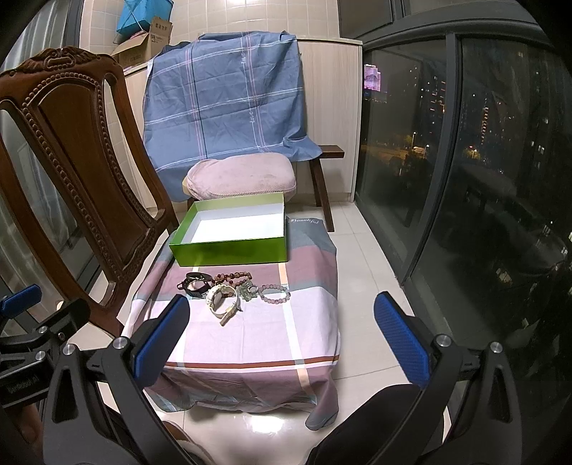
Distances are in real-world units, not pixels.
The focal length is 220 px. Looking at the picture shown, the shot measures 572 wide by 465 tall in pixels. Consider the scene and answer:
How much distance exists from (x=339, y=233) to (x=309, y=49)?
1094 mm

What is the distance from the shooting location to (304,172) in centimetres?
138.0

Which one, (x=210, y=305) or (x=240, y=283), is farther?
(x=240, y=283)

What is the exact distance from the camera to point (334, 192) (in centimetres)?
148.4

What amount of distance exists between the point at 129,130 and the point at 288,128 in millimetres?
914

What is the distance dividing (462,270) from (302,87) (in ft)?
3.77

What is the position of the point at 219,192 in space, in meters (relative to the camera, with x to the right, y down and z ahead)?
(-0.208, -0.123, 0.659)

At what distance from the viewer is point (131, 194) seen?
421 millimetres

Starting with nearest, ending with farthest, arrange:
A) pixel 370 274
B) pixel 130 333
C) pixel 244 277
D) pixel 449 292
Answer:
pixel 130 333, pixel 244 277, pixel 449 292, pixel 370 274

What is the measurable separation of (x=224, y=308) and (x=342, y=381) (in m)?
0.52

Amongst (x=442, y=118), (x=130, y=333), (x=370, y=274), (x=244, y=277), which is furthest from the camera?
(x=370, y=274)

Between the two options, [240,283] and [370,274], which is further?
[370,274]

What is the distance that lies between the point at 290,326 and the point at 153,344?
330 mm

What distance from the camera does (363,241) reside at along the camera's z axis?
3.923ft

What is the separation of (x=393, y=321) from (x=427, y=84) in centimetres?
89.9

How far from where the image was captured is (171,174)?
1043mm

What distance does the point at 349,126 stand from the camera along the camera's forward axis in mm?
1204

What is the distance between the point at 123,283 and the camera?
349 millimetres

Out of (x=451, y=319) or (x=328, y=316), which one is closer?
(x=328, y=316)

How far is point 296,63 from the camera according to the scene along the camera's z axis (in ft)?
3.09

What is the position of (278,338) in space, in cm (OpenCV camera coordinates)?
(-1.3, 18.2, 34.9)

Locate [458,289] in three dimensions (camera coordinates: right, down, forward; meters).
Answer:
(0.589, 0.195, 0.561)

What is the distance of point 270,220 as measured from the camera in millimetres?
620
